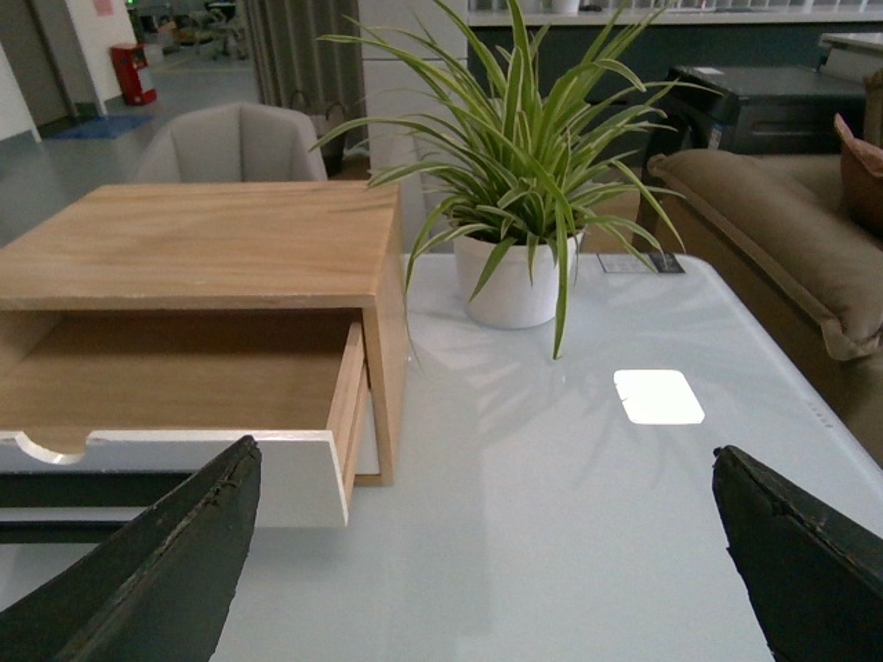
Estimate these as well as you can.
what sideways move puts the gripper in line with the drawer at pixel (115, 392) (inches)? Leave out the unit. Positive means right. -11.0
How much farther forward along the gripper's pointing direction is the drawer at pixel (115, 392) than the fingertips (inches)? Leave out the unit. 11.4
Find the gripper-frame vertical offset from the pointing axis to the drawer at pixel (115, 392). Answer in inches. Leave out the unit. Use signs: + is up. -7.7
